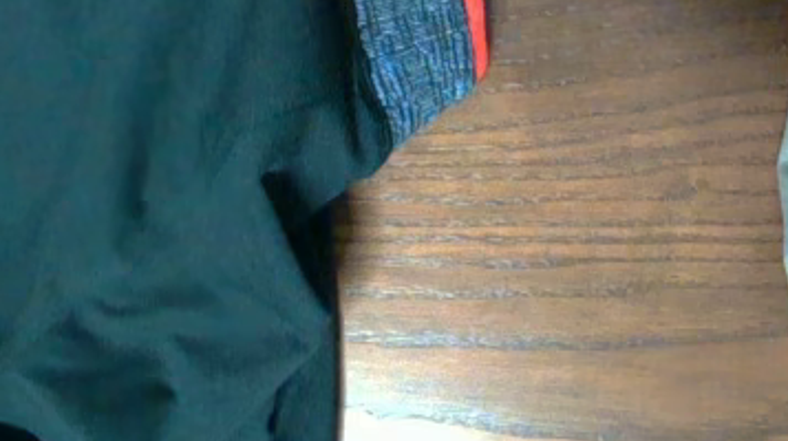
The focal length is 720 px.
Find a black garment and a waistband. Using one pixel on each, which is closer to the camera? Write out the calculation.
Black garment: pixel (14, 126), depth ≈ 28.0 cm
Waistband: pixel (420, 14), depth ≈ 21.5 cm
Comparison: 21.5 < 28.0
Closer to the camera: waistband
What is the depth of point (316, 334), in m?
0.25
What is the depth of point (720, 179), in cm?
22.2
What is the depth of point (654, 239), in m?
0.23
